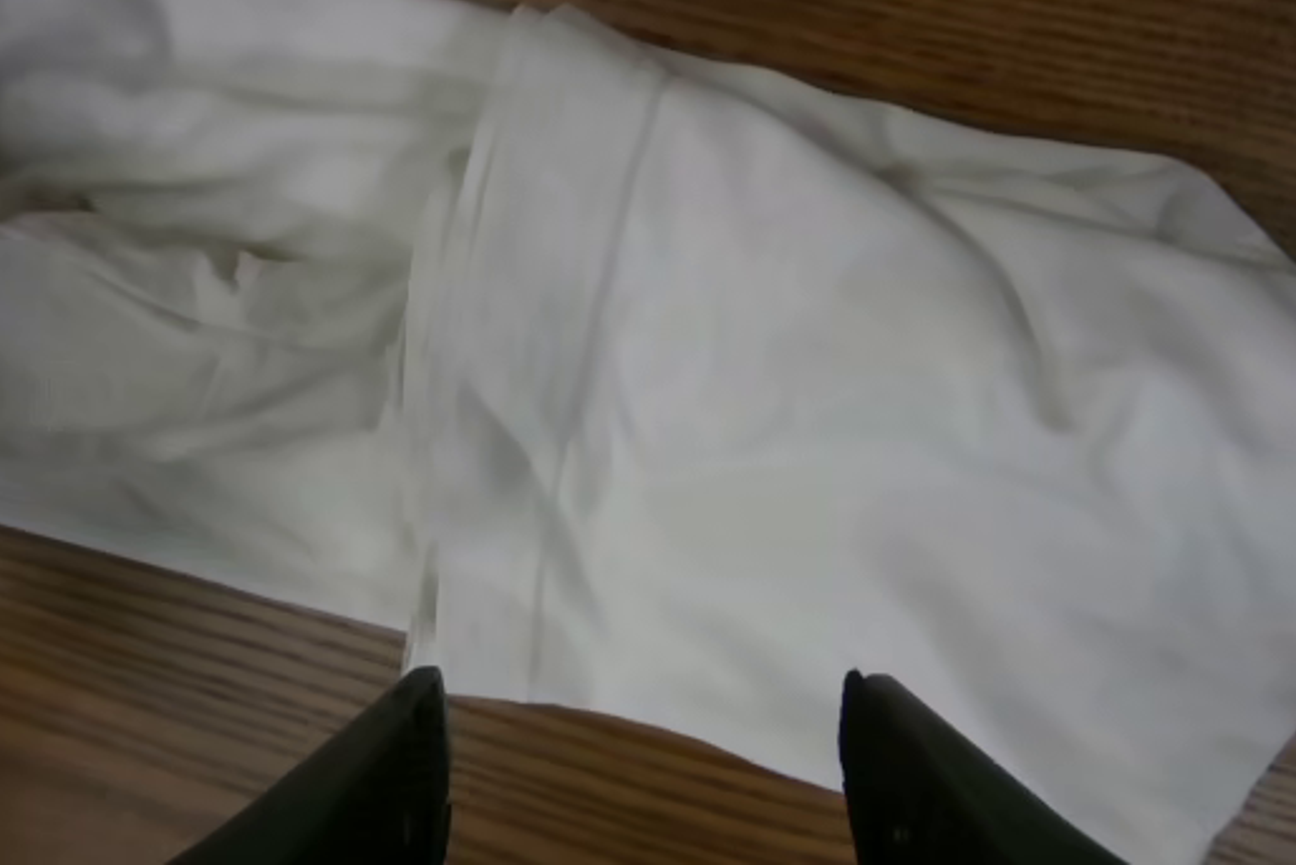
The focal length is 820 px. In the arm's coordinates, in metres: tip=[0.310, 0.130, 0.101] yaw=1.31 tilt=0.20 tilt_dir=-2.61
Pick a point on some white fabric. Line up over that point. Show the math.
White fabric: at (1055, 472)
Spot straight below the gripper: (730, 419)
Error right in the picture ~ 0.070 m
Error up in the picture ~ -0.001 m
Picture right, in the arm's axes = (cos(yaw), sin(yaw)) = (cos(1.31), sin(1.31)) = (0.258, 0.966)
Picture up, in the arm's axes = (-sin(yaw), cos(yaw)) = (-0.966, 0.258)
Move = error right * picture right + error up * picture up = 0.070 * (0.258, 0.966) + (-0.001) * (-0.966, 0.258) = (0.019, 0.067) m
New position = tip + move = (0.310, 0.130) + (0.019, 0.067) = (0.329, 0.197) m
Length of the move = sqrt(0.019**2 + 0.067**2) = 0.070 m
Already lined up (within 0.02 m)? 0.070 >= 0.02, so no
